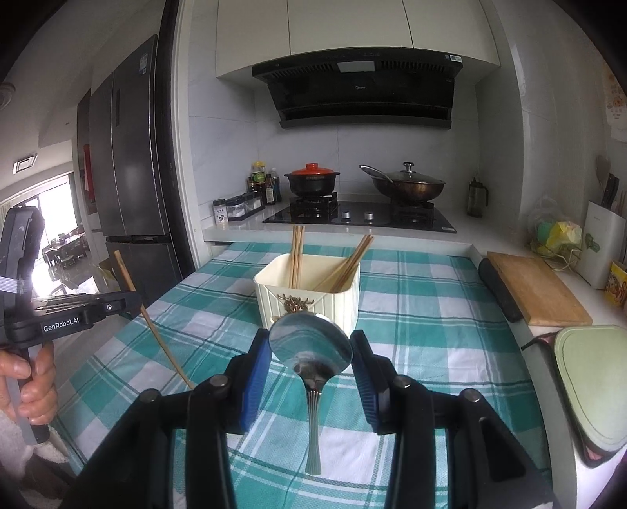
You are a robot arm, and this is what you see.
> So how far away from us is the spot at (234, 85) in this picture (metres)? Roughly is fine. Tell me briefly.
Seen from the camera, the spot at (234, 85) lies at a depth of 0.95 m.
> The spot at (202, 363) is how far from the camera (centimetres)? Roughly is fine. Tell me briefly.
The spot at (202, 363) has a depth from the camera of 38 cm.
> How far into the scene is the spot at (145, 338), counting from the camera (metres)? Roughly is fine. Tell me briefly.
From the lens, the spot at (145, 338) is about 0.44 m away.
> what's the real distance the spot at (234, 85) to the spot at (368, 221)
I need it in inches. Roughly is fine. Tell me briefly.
Measured point to point, the spot at (234, 85) and the spot at (368, 221) are 40 in apart.
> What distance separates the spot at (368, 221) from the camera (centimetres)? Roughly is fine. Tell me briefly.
Seen from the camera, the spot at (368, 221) lies at a depth of 89 cm.
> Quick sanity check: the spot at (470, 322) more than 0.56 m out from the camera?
No.
